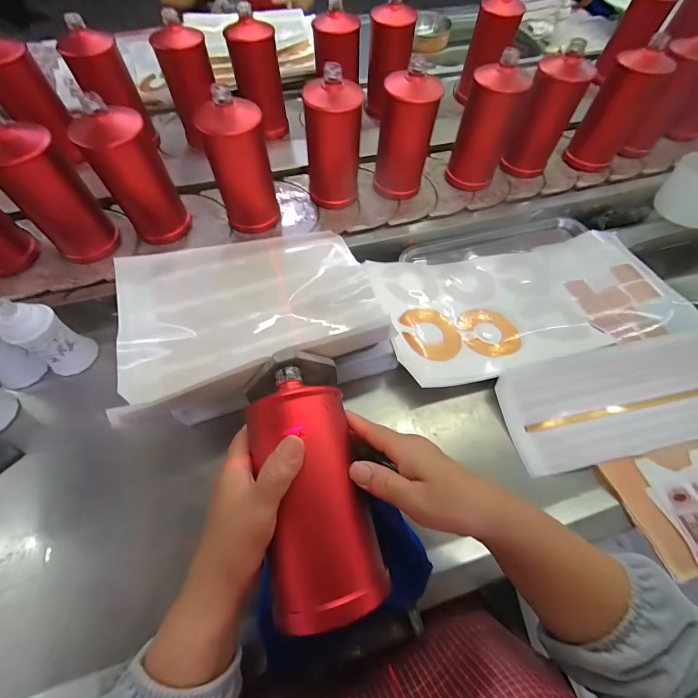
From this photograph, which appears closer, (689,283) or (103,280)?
(103,280)

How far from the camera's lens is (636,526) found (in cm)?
34.6

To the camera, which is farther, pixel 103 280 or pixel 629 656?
pixel 103 280

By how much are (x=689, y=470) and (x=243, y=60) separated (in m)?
0.893

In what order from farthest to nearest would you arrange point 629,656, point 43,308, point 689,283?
1. point 689,283
2. point 43,308
3. point 629,656

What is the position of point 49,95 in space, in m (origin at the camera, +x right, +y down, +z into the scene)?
(-0.524, -0.445, 0.576)

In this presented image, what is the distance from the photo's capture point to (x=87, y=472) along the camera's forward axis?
46.5 centimetres

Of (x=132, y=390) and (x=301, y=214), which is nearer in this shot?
(x=132, y=390)

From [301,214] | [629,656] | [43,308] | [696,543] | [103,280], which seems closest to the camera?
[629,656]

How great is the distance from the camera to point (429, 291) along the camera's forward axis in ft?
1.666

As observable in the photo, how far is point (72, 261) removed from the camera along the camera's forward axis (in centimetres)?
51.5

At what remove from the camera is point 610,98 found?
1.883 feet

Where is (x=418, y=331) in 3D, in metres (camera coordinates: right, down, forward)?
(0.093, -0.023, 0.441)

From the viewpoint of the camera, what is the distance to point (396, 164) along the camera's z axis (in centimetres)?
55.9

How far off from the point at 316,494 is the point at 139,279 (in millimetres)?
385

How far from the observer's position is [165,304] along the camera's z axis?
1.416 feet

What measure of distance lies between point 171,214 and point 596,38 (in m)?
1.362

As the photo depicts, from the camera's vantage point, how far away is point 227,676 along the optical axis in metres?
0.224

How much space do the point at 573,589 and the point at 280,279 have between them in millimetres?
443

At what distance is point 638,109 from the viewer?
22.49 inches

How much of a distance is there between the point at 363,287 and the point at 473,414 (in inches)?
8.55

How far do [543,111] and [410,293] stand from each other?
40.9 centimetres

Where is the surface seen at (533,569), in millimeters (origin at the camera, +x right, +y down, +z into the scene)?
(136, 162, 242)
